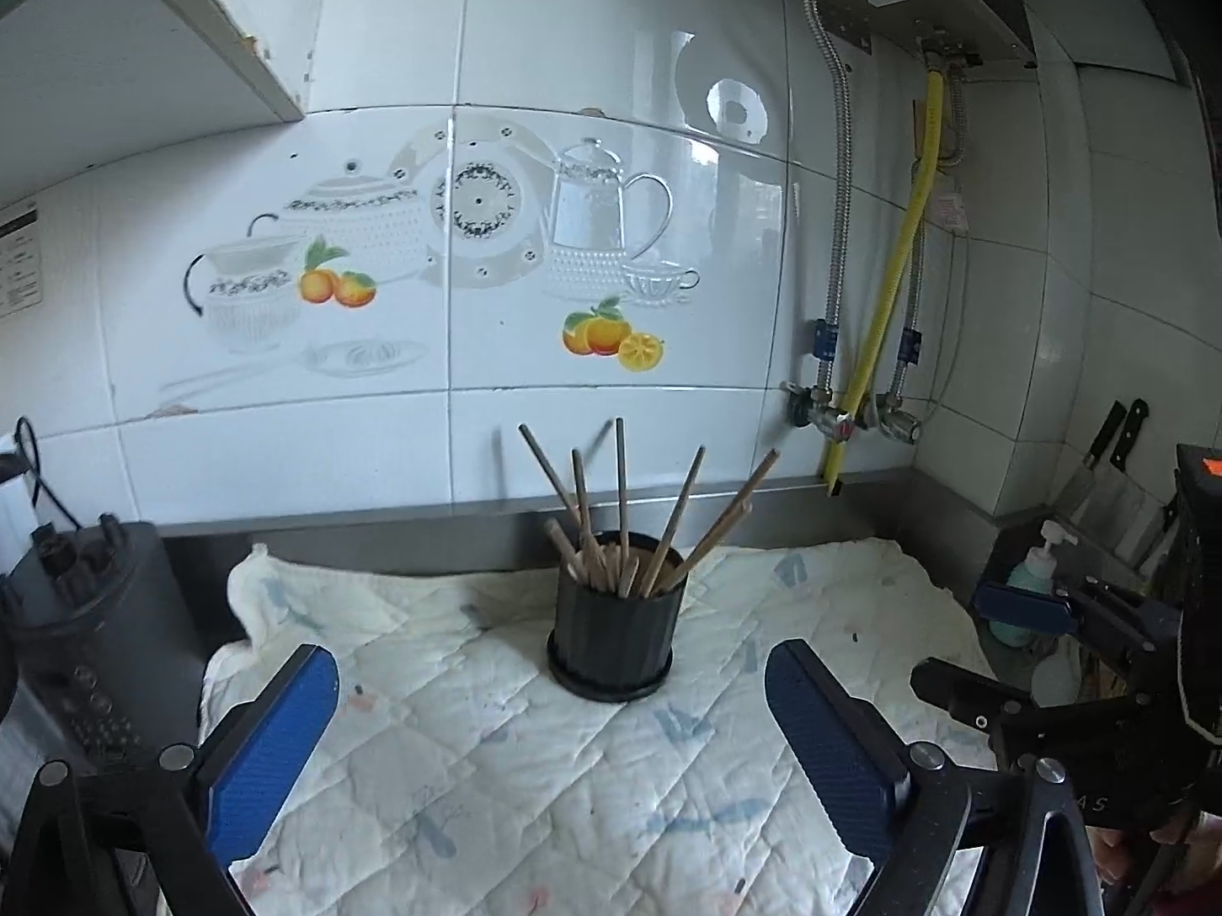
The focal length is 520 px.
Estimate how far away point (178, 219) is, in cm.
30.6
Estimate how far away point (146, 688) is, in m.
0.269
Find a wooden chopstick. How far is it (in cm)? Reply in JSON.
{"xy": [663, 549], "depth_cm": 42.4}
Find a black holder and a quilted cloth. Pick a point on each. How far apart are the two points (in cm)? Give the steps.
Black holder: at (611, 652), depth ≈ 40.0 cm
Quilted cloth: at (480, 830), depth ≈ 29.7 cm
Difference in the image plane ≈ 14.1 cm
Depth difference = 40.0 - 29.7 = 10.3 cm
Straight-line distance = √(difference in the image plane² + depth difference²) = √(14.1² + 10.3²) = 17.5 cm
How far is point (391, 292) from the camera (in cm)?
39.2
